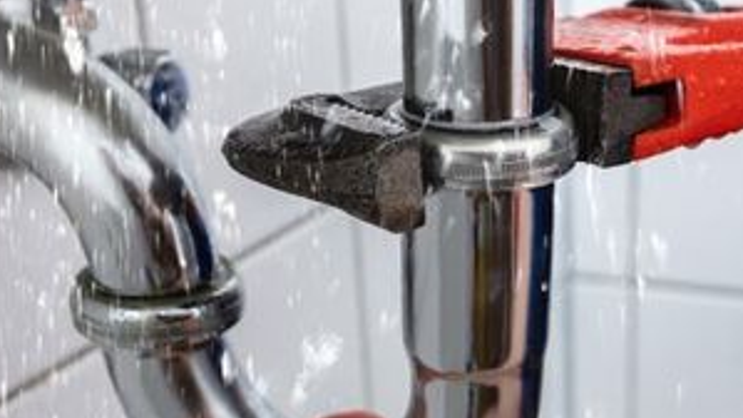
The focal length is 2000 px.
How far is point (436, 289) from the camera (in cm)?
48.5
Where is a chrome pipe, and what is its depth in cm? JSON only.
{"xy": [175, 242], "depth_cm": 48.2}
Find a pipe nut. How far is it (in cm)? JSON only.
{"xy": [157, 314], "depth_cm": 48.6}
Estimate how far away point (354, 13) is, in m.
0.737
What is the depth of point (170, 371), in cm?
49.9
